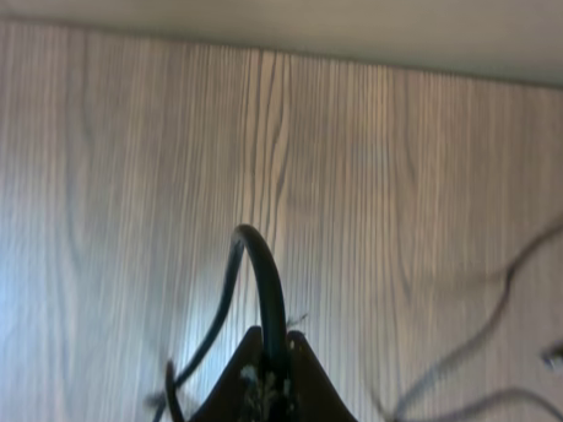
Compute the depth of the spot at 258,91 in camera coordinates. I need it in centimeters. 34.8 centimeters
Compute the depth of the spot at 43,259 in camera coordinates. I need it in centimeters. 31.3 centimeters
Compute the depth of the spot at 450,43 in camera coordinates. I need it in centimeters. 34.7 centimeters
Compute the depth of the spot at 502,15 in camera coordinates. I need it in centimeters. 30.6 centimeters
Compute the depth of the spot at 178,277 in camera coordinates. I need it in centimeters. 33.1 centimeters
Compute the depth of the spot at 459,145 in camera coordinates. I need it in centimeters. 38.1 centimeters
